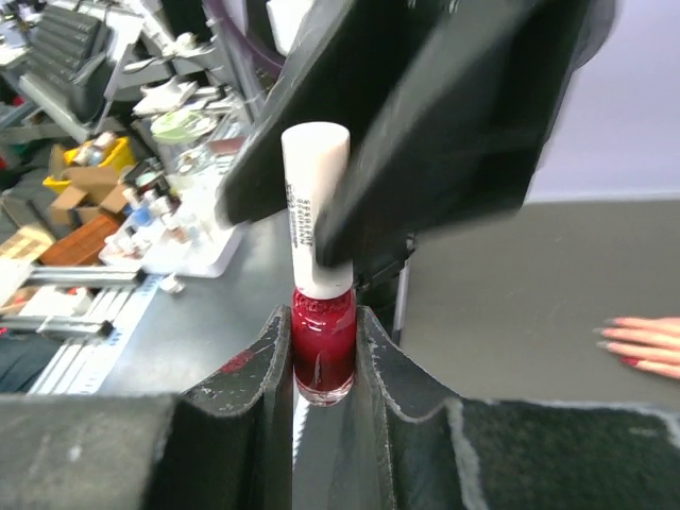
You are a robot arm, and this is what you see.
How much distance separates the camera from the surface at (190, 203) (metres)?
It's about 0.920 metres away.
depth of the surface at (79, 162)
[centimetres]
Looks like 250.3 centimetres.
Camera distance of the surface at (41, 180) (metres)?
It's about 2.917 metres away.
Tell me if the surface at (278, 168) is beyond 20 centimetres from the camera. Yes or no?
No
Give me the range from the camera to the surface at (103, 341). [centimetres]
Around 72.9 centimetres.
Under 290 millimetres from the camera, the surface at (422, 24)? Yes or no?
Yes
